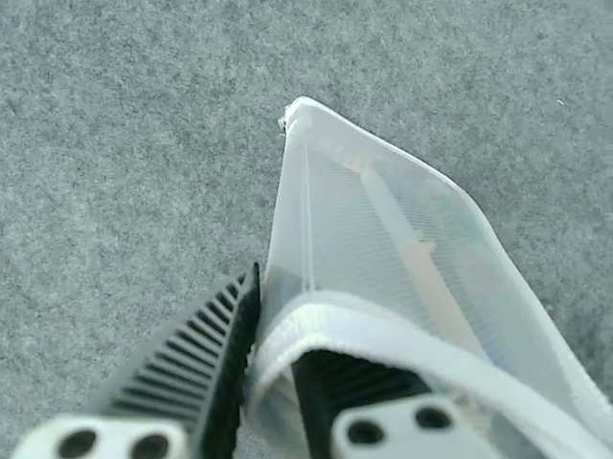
camera-to-spot at pixel x=99, y=41 distance	0.27 m.
the spot at pixel x=262, y=63 depth value	0.28 m.
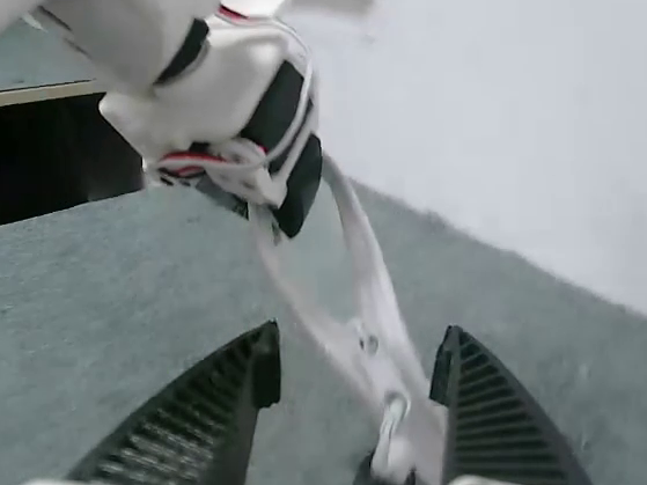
camera-to-spot at pixel x=173, y=367 distance	0.39 m.
the spot at pixel x=15, y=76 depth value	1.09 m.
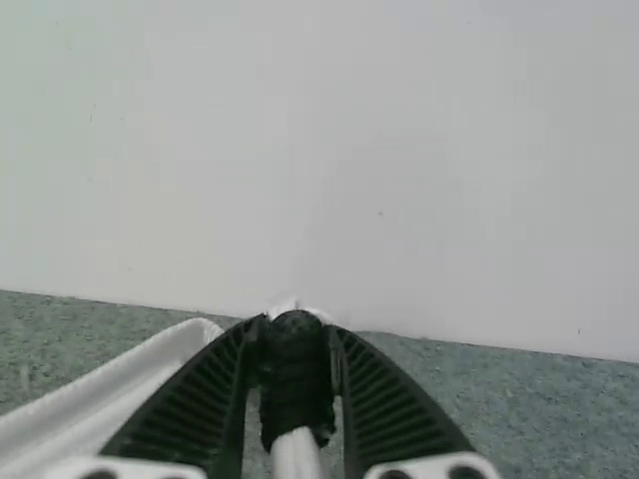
camera-to-spot at pixel x=476, y=71 distance	0.36 m.
the spot at pixel x=456, y=29 depth value	0.35 m.
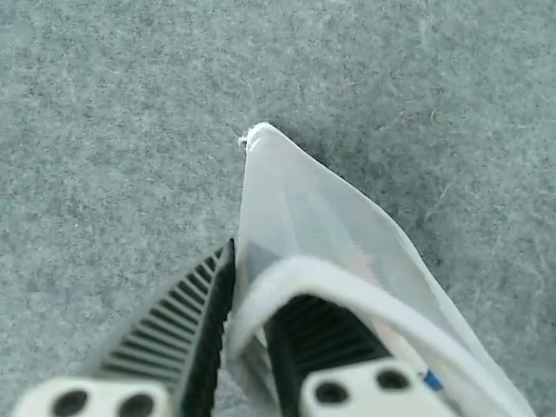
camera-to-spot at pixel x=533, y=377 distance	0.30 m.
the spot at pixel x=495, y=336 depth value	0.30 m.
